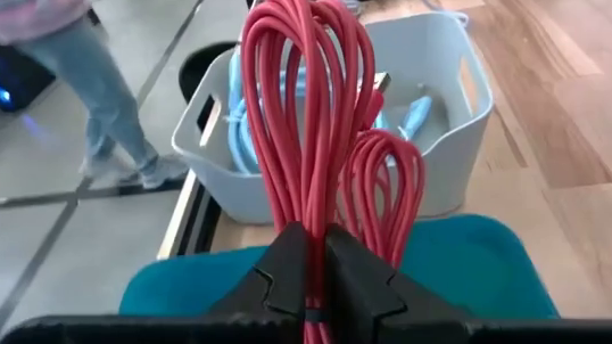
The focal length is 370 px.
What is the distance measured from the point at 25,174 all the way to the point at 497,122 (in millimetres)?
2463

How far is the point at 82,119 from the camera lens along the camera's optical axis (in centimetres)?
236.0

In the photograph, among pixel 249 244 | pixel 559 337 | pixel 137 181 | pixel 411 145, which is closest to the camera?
pixel 559 337

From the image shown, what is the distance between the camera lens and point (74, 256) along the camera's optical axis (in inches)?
57.62

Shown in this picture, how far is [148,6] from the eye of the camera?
372.3 centimetres

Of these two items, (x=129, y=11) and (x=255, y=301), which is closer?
(x=255, y=301)

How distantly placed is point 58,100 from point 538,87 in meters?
3.147

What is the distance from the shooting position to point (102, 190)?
5.706 feet

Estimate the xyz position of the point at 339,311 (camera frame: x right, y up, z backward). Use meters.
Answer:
(0.007, -0.030, -0.080)

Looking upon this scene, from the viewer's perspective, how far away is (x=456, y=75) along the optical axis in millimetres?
277

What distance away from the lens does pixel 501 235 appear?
0.161 metres

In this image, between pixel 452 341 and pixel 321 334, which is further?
pixel 321 334

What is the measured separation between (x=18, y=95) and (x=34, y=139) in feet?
2.089

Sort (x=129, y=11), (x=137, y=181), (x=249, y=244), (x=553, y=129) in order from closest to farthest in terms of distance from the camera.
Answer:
(x=249, y=244) → (x=553, y=129) → (x=137, y=181) → (x=129, y=11)

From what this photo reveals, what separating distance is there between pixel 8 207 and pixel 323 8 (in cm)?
232.8

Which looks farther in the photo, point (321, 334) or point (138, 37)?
point (138, 37)

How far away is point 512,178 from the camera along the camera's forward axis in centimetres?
26.4

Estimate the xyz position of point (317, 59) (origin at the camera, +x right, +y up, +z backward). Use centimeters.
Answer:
(0.3, 2.9, -9.6)

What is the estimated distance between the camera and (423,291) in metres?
0.067

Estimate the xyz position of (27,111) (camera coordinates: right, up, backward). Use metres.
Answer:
(-2.099, 0.460, -2.652)

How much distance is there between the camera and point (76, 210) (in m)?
1.677

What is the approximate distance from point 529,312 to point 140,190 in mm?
1758

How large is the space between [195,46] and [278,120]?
2.962m
